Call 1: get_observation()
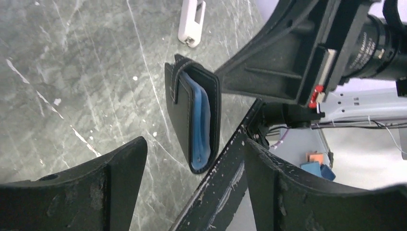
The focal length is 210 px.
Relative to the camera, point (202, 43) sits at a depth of 0.444 metres.
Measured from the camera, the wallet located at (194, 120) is 0.143 metres away.
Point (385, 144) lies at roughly 0.923 metres from the camera.
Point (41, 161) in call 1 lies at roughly 0.238 metres from the camera.
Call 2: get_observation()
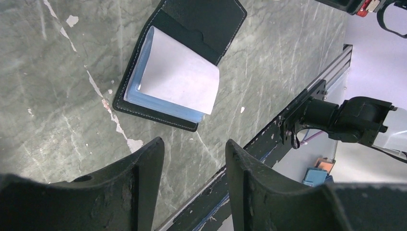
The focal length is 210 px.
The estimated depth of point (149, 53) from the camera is 0.182 metres.
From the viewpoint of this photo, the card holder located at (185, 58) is 0.205 metres away.
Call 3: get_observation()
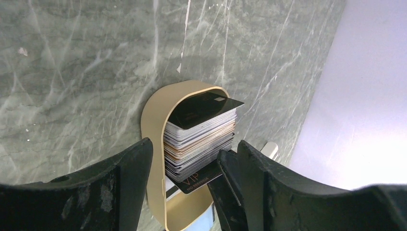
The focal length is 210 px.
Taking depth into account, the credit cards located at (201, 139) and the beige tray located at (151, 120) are 0.050 metres apart.
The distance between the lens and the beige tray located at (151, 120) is 0.194 metres.
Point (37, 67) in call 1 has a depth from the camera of 0.245 metres.
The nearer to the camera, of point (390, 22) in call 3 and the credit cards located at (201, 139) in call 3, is the credit cards located at (201, 139) in call 3.
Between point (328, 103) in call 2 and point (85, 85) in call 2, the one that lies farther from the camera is point (328, 103) in call 2.
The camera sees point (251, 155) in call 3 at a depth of 0.107 metres.
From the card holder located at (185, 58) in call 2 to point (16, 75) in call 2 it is 0.131 metres.
